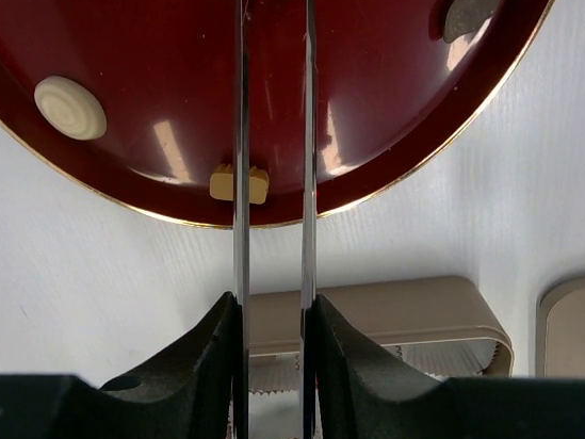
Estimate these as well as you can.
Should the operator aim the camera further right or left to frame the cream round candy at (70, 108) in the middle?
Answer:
left
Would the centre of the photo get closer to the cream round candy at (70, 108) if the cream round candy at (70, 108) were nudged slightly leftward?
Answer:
no
